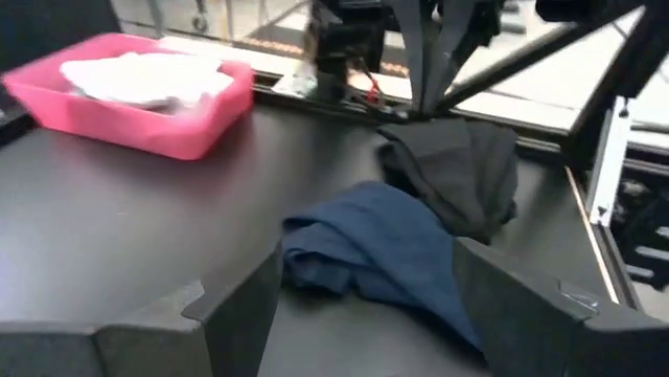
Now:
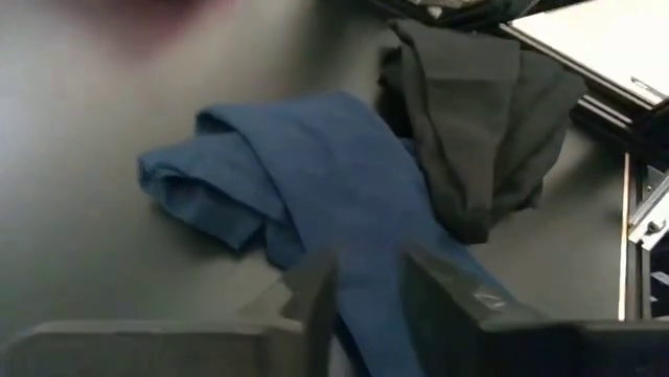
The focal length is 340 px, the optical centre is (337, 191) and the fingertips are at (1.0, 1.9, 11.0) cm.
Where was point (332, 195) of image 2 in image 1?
[391, 242]
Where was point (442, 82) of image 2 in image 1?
[426, 157]
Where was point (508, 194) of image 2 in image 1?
[494, 213]
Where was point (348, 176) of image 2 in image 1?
[396, 228]
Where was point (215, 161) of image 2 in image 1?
[318, 240]
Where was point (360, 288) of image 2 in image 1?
[433, 288]
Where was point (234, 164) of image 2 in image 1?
[329, 240]
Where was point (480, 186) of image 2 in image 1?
[474, 212]
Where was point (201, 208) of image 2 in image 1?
[316, 270]
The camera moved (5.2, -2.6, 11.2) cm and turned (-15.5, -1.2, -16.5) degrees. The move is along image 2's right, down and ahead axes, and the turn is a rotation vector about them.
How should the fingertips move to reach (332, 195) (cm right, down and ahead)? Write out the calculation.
Match in image 1: (391, 242)
Lens distortion: small
Without the rotation = (391, 242) rotated by (15.5, 1.2, 16.5) degrees = (394, 165)
Parallax in x = 394 − 332 = 62 px
Pixels from centre = 394 − 337 = 57 px
Depth = (focal length × move right − pixels from centre × move ahead) ÷ parallax = (340 × 5.2 − 57 × 11.2) ÷ 62 = (1768 − 638.4) ÷ 62 = 1129.6 ÷ 62 = 18.2 cm
Right of the camera = (x − centre x) × depth ÷ focal length = (332 − 337) × 18.2 ÷ 340 = -0.3 cm
Down from the camera = (y − centre y) × depth ÷ focal length = (195 − 191) × 18.2 ÷ 340 = 0.2 cm
Offset = (right, down, depth) − fingertips = (-0.3, 0.2, 18.2) − (1.0, 1.9, 11.0) = (-1.3, -1.7, 7.2) cm
Would the fingertips close on that exact spot? no
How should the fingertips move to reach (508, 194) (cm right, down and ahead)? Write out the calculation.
Match in image 1: (494, 213)
Lens distortion: small
Without the rotation = (494, 213) rotated by (15.5, 1.2, 16.5) degrees = (503, 167)
Parallax in y = 167 − 194 = -27 px
Pixels from centre = 167 − 191 = -24 px
Depth = (focal length × move down − pixels from centre × move ahead) ÷ parallax = (340 × (-2.6) − (-24) × 11.2) ÷ (-27) = (-884 − (-268.8)) ÷ (-27) = -615.2 ÷ (-27) = 22.8 cm
Right of the camera = (x − centre x) × depth ÷ focal length = (508 − 337) × 22.8 ÷ 340 = 11.5 cm
Down from the camera = (y − centre y) × depth ÷ focal length = (194 − 191) × 22.8 ÷ 340 = 0.2 cm
Offset = (right, down, depth) − fingertips = (11.5, 0.2, 22.8) − (1.0, 1.9, 11.0) = (10.5, -1.7, 11.8) cm
Would the fingertips close on that exact spot? no
